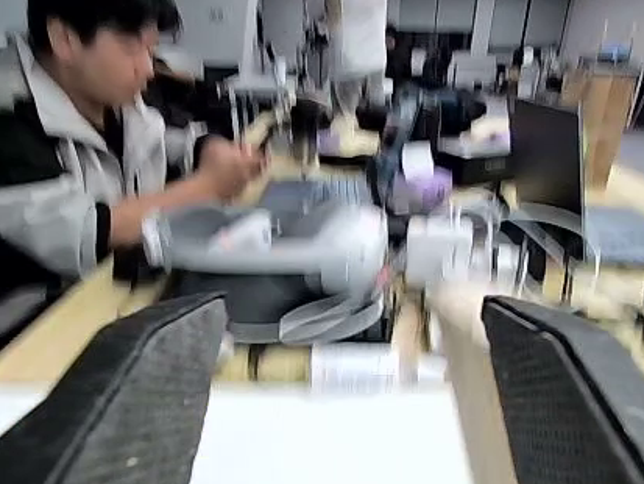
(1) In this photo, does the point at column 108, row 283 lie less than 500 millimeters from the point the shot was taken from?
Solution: no
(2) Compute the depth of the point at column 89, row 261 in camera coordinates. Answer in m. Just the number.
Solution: 0.73
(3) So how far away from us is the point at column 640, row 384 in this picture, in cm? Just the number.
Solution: 6
